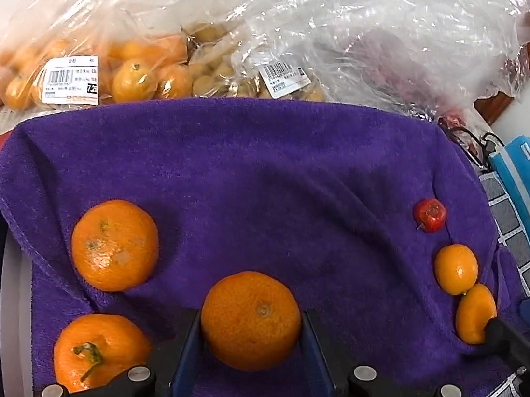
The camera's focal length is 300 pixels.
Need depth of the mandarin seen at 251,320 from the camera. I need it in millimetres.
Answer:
Approximately 99 mm.
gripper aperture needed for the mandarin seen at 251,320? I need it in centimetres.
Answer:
Approximately 4 cm.
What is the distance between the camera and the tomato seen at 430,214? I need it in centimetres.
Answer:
Approximately 18 cm.
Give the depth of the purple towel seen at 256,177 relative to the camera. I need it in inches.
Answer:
Approximately 7 in.
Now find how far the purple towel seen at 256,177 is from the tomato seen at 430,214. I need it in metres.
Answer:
Approximately 0.12 m.
